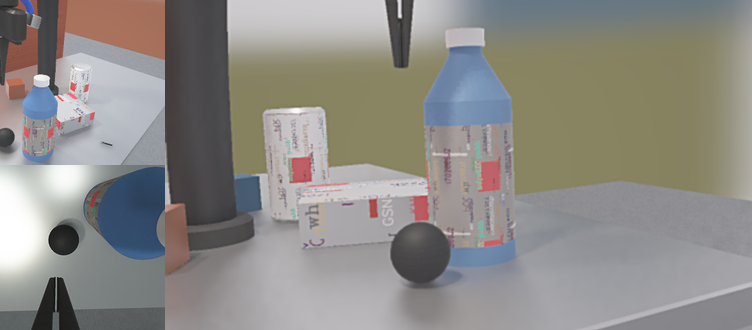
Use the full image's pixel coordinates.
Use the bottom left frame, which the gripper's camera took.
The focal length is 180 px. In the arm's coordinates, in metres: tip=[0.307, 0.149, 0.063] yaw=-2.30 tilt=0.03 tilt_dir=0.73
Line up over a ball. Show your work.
Ball: at (63, 240)
Spot straight below the gripper: (58, 241)
Error right in the image ≈ 0.006 m
Error up in the image ≈ 0.003 m
Image right, in the arm's axes = (cos(yaw), sin(yaw)) = (cos(-2.30), sin(-2.30)) = (-0.666, -0.746)
Image up, in the arm's axes = (-sin(yaw), cos(yaw)) = (0.746, -0.666)
Move = error right * image right + error up * image up = 0.006 * (-0.666, -0.746) + 0.003 * (0.746, -0.666) = (-0.002, -0.006) m
New position = tip + move = (0.307, 0.149) + (-0.002, -0.006) = (0.305, 0.143) m
Length of the move = sqrt((-0.002)^2 + (-0.006)^2) = 0.006 m
Lined up before the move (within 0.02 m)? 0.006 < 0.02, so yes
